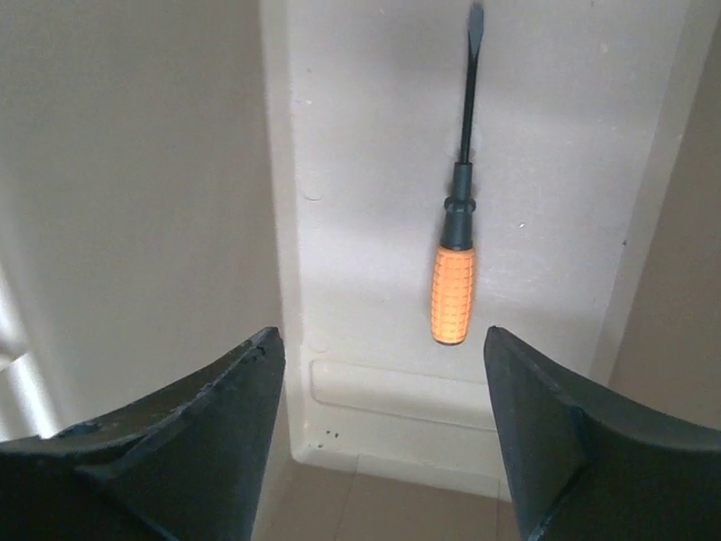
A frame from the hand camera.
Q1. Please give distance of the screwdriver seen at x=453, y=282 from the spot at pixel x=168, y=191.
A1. 5.5 inches

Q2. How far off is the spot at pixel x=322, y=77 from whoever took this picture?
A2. 9.3 inches

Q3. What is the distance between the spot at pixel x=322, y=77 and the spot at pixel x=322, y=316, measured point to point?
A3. 5.4 inches

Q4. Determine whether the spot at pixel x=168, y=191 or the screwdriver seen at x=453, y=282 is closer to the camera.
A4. the spot at pixel x=168, y=191

